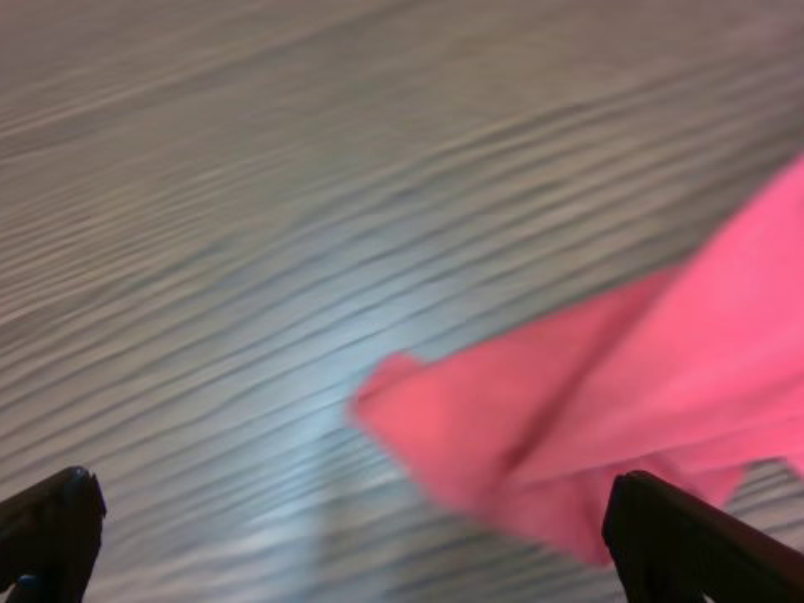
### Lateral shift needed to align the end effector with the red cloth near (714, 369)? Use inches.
Around 5 inches to the right.

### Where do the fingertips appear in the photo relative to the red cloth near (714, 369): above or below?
In the photo, the fingertips are below the red cloth near (714, 369).

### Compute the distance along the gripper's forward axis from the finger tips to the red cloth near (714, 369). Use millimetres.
104 millimetres.

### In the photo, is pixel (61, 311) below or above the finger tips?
In the photo, pixel (61, 311) is above the finger tips.

